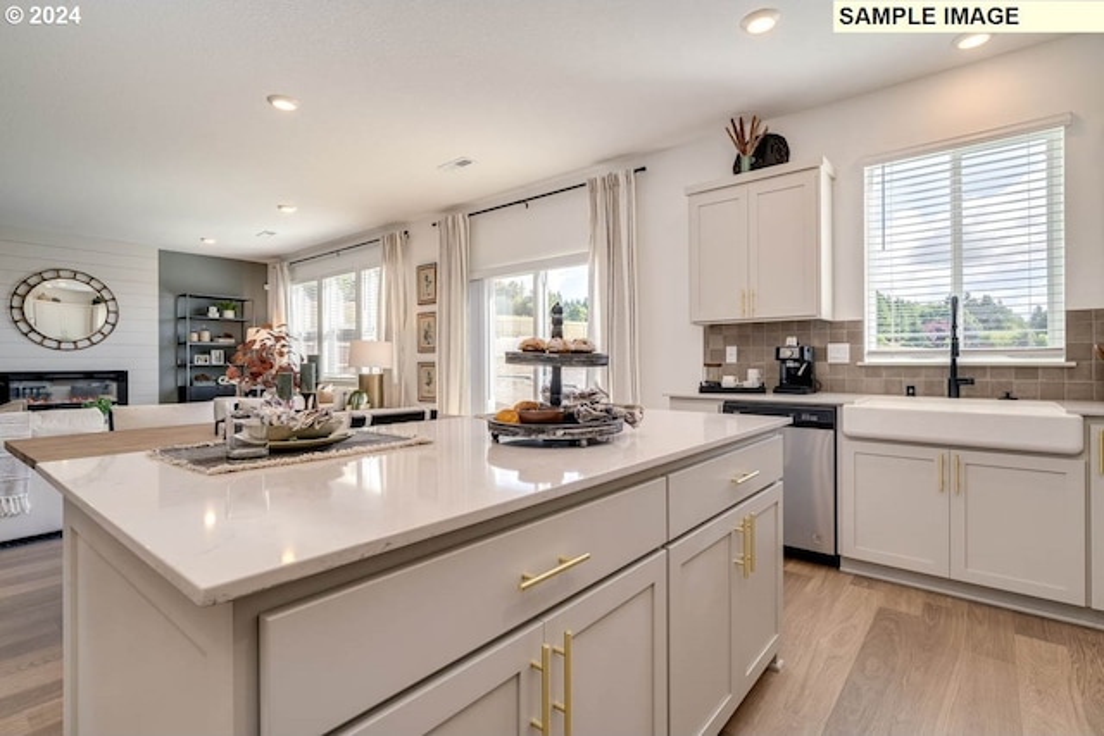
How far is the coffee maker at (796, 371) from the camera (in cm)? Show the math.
Opposite edges: (794, 344), (794, 393)
Actual size ≈ 29.7 cm
Size in the image = 393 - 344 = 49 px
Focal length ≈ 550 px
Distance from the camera = focal length * actual size / size in the image = 550 * 29.7 / 49 = 333.4 cm
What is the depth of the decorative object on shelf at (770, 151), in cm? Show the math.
Opposite edges: (753, 153), (790, 153)
Actual size ≈ 24.0 cm
Size in the image = 790 - 753 = 37 px
Distance from the camera = focal length * actual size / size in the image = 550 * 24.0 / 37 = 356.8 cm
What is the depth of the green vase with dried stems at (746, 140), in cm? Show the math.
Opposite edges: (743, 115), (743, 173)
Actual size ≈ 36.8 cm
Size in the image = 173 - 115 = 58 px
Distance from the camera = focal length * actual size / size in the image = 550 * 36.8 / 58 = 349.0 cm
